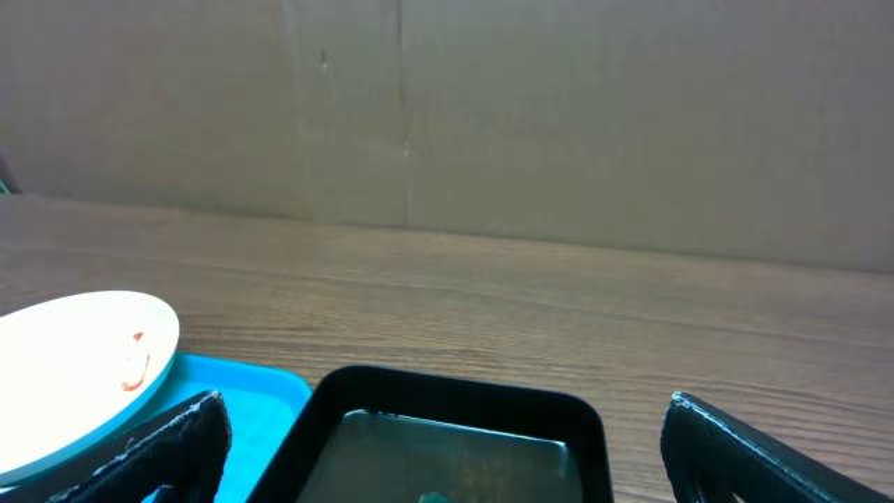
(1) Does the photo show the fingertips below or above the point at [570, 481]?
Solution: above
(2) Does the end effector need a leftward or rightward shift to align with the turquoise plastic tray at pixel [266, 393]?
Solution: left
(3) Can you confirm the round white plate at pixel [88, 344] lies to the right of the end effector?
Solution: no
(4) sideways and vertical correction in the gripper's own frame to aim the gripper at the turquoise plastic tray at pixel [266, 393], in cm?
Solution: 13.8 centimetres left; 17.5 centimetres down
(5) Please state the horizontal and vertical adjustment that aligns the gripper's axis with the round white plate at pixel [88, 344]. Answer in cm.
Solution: 30.2 centimetres left; 16.0 centimetres down
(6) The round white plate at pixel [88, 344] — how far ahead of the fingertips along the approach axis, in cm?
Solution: 23.8 centimetres
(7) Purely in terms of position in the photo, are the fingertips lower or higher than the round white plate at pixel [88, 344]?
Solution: lower
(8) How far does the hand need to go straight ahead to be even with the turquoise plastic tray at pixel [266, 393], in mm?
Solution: 199 millimetres
